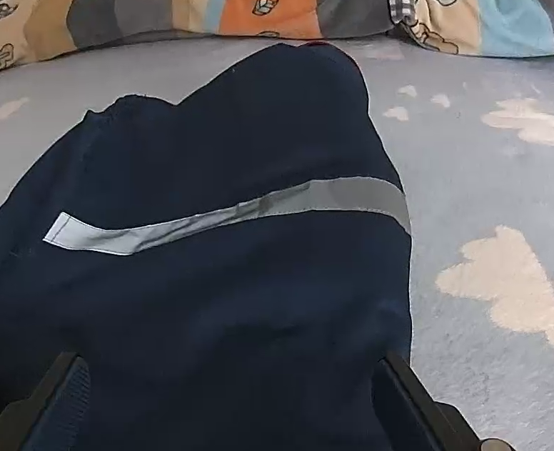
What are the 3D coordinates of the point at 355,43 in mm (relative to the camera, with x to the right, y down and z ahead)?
(139, -308, 695)

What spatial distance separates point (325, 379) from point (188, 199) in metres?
0.146

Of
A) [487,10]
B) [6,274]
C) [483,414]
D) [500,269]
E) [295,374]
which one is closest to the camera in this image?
[295,374]

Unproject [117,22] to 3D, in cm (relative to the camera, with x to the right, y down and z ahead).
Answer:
(-29.1, -38.7, 72.7)

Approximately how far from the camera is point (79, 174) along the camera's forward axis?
28.5 cm

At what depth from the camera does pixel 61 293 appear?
221mm

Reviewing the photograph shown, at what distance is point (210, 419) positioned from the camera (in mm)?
149

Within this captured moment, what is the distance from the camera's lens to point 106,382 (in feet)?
0.564

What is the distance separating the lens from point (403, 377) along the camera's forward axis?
4.02 inches

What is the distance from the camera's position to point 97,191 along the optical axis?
0.917 feet

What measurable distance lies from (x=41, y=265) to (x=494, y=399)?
0.263m

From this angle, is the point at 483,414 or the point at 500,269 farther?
the point at 500,269

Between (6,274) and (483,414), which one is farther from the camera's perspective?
(6,274)

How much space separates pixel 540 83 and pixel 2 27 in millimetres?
1025

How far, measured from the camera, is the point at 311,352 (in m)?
0.170

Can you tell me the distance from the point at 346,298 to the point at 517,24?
66.3 centimetres

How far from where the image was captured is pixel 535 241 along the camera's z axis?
0.927 ft

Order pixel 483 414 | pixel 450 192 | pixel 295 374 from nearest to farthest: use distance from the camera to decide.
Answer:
1. pixel 295 374
2. pixel 483 414
3. pixel 450 192

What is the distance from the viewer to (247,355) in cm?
17.2

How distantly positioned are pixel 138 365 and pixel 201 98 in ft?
0.665

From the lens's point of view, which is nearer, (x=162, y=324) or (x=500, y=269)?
(x=162, y=324)

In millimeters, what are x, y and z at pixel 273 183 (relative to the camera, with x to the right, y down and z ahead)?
(-2, -23, 245)

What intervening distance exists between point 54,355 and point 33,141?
0.378 m
